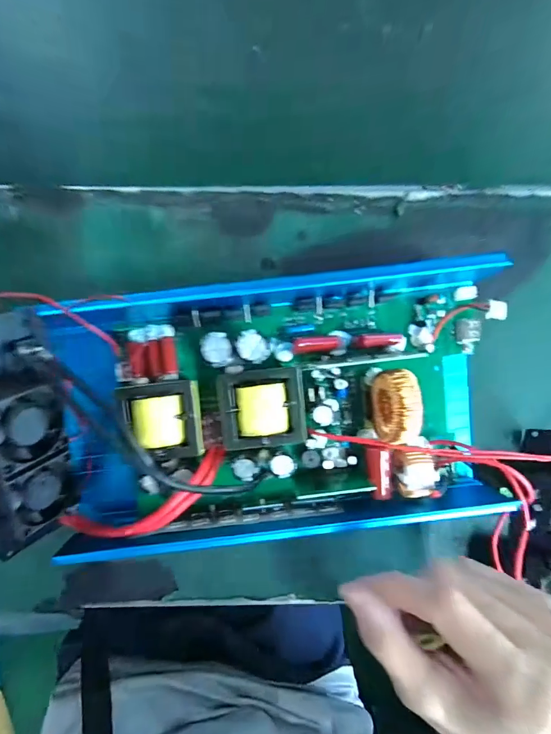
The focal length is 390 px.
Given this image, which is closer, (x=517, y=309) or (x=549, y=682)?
(x=549, y=682)

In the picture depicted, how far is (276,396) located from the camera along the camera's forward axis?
22.3cm

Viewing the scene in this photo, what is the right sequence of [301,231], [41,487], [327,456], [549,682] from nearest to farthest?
[549,682]
[41,487]
[327,456]
[301,231]

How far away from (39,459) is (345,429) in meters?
0.179

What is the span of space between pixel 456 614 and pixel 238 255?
230 mm

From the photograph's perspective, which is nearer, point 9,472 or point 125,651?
point 9,472

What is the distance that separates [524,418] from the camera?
0.291 meters

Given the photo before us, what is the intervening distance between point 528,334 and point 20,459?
331mm

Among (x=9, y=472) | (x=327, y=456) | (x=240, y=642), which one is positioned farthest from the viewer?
(x=240, y=642)

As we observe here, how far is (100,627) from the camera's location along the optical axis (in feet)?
1.061

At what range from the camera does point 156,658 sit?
331 millimetres

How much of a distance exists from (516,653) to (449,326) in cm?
17.6

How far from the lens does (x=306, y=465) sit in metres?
0.242

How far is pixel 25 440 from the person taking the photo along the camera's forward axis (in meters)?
0.181

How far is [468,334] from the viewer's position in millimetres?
258

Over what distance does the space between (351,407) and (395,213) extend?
130 mm

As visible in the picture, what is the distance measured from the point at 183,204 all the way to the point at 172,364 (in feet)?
0.357

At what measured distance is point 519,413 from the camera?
11.50 inches

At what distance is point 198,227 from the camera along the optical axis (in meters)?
0.265

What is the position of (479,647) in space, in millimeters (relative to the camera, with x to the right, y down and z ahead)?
(85, 118, 160)

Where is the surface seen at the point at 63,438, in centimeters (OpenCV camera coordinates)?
(-11.6, 4.0, 20.1)

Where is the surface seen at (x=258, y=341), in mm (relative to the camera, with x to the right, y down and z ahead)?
(-10, -12, 208)

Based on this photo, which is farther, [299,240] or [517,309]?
[517,309]
